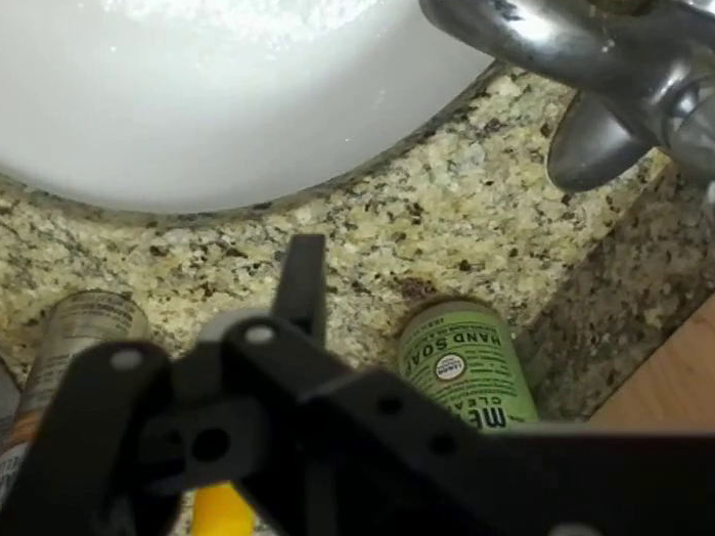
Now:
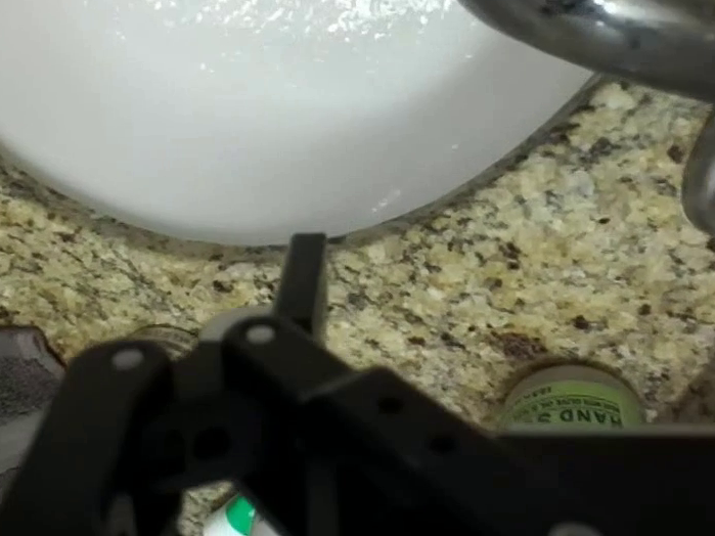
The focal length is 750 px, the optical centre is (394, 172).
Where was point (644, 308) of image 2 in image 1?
[513, 251]
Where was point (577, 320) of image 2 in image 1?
[462, 264]
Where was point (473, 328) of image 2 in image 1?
[378, 276]
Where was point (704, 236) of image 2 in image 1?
[560, 193]
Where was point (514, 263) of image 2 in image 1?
[417, 219]
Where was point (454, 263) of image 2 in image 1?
[369, 221]
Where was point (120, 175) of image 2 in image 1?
[50, 151]
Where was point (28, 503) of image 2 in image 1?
on the gripper
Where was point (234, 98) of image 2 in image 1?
[155, 80]
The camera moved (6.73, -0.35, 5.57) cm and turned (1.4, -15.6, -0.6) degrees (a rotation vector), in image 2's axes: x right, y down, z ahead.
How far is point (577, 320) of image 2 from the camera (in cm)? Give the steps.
Same point in image 1: (462, 264)
Lens distortion: small
Without the rotation = (462, 264) rotated by (-1.4, 15.6, 0.6) degrees = (678, 291)
Parallax in x = 678 - 577 = 101 px
Pixels from centre = 678 - 394 = 284 px
Depth = (focal length * move right - pixels from centre * move ahead) / parallax = (750 * 6.73 - 284 * 5.57) / 101 = (5047.5 - 1581.88) / 101 = 3465.62 / 101 = 34.3 cm
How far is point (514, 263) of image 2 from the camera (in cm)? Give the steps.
Same point in image 1: (417, 219)
Lens distortion: small
Without the rotation = (417, 219) rotated by (-1.4, 15.6, 0.6) degrees = (628, 242)
Parallax in x = 628 - 514 = 114 px
Pixels from centre = 628 - 394 = 234 px
Depth = (focal length * move right - pixels from centre * move ahead) / parallax = (750 * 6.73 - 234 * 5.57) / 114 = (5047.5 - 1303.38) / 114 = 3744.12 / 114 = 32.8 cm
